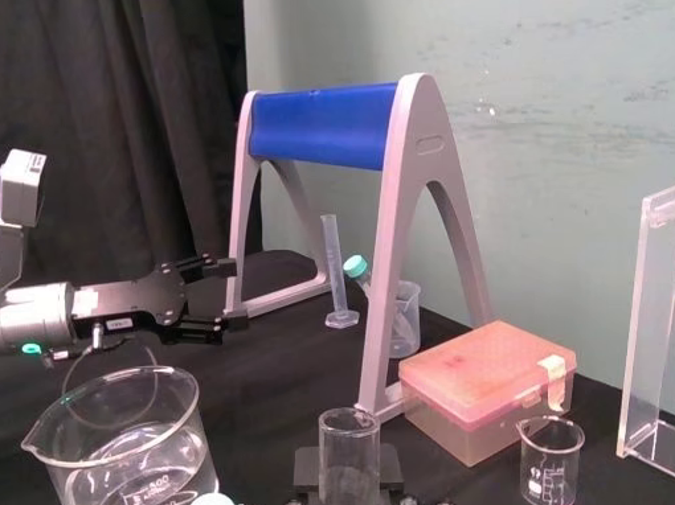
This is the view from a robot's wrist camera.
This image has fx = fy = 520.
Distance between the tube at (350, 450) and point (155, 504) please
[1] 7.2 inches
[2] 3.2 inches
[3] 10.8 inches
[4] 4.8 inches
1
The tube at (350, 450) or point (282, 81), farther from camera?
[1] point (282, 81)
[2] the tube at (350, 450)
1
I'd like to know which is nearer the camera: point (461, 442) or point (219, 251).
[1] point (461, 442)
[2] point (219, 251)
1
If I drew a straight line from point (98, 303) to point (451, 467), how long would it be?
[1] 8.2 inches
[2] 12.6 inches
2
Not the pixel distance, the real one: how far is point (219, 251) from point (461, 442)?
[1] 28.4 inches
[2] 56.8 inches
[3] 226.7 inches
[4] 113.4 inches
1
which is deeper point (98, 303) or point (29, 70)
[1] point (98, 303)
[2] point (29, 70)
2
